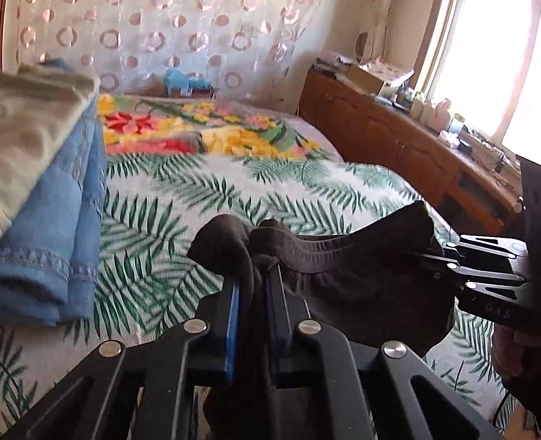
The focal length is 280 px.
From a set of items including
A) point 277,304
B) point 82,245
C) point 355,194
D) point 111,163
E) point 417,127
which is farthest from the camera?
point 417,127

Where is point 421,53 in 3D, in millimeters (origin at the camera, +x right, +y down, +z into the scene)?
(1116, -1179, 1528)

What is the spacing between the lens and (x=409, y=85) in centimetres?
168.2

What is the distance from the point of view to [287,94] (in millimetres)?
2093

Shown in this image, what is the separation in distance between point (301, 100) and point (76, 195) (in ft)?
7.39

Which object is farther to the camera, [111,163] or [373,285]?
[111,163]

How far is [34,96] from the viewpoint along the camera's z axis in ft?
0.53

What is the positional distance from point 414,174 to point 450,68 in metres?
0.94

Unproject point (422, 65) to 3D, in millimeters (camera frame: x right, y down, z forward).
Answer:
(1115, -1082, 1555)

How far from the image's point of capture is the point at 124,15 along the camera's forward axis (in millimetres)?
1233

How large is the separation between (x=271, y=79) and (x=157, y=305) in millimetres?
2104

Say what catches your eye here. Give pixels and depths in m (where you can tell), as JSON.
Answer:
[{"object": "black pants", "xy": [359, 282]}, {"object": "palm-leaf bedspread", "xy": [179, 192], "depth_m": 0.296}]

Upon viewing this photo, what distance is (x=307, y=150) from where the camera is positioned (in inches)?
47.23

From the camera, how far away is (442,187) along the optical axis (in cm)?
125.5

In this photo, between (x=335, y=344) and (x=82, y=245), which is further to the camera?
(x=82, y=245)

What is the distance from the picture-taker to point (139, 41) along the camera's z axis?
1.40m

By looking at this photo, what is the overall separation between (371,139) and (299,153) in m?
0.74

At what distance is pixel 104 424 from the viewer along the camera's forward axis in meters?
0.04
